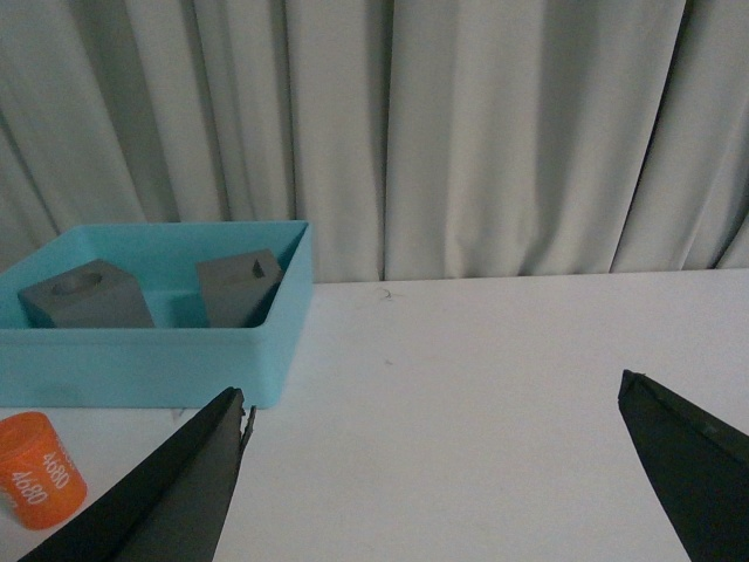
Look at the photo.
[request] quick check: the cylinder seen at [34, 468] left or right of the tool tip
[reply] left
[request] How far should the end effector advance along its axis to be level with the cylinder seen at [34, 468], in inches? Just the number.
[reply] 5.5
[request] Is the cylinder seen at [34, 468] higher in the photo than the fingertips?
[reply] no
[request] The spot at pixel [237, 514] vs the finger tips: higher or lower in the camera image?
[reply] lower
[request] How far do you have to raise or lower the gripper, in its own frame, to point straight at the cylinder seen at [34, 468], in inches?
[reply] down by 8.1
